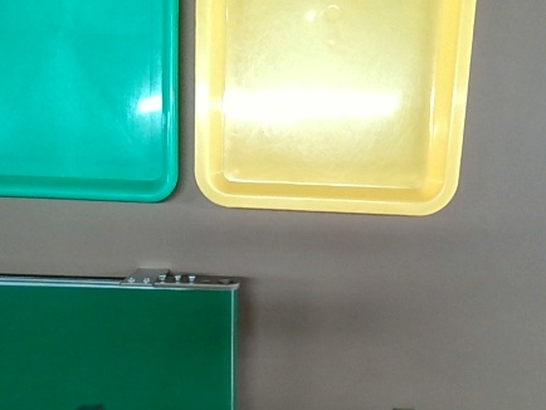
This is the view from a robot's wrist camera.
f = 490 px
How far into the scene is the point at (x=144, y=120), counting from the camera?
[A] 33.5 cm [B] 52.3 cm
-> B
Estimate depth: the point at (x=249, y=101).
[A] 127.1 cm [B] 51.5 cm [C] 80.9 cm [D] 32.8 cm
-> B
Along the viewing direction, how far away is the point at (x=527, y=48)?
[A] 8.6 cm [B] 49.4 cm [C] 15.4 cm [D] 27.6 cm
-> B
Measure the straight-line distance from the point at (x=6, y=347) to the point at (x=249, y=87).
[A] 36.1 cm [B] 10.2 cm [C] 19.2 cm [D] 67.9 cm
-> A
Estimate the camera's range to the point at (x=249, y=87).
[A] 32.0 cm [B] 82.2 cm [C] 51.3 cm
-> C
